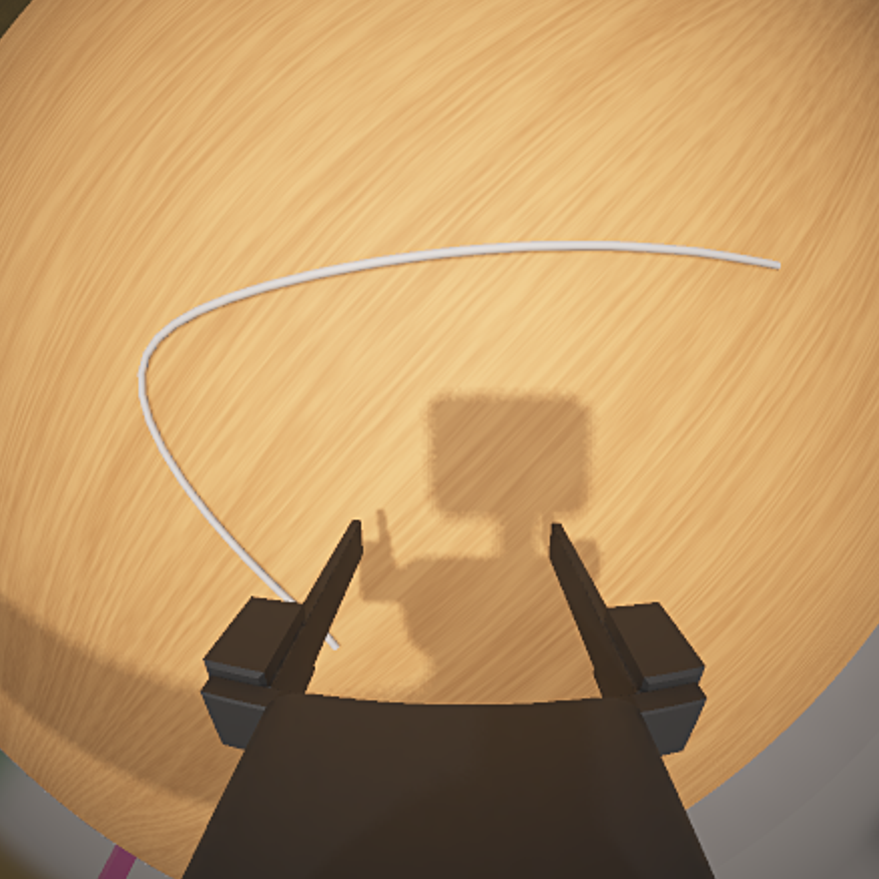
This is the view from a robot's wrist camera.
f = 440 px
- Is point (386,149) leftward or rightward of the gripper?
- Going by the photo, left.
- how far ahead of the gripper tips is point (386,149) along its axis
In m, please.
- Close to 0.041 metres.
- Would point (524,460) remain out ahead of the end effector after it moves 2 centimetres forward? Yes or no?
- Yes.
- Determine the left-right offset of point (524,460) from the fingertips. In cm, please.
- For point (524,460): 3.0 centimetres to the right.
